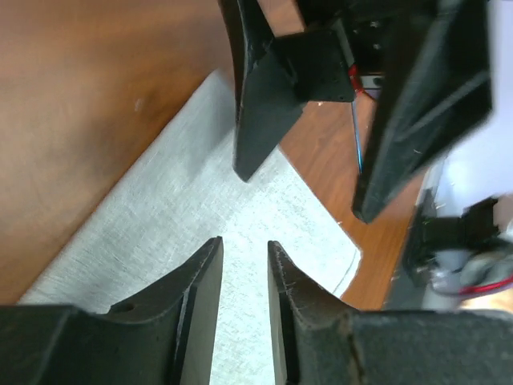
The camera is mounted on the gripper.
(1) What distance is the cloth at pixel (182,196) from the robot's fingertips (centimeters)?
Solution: 8.8
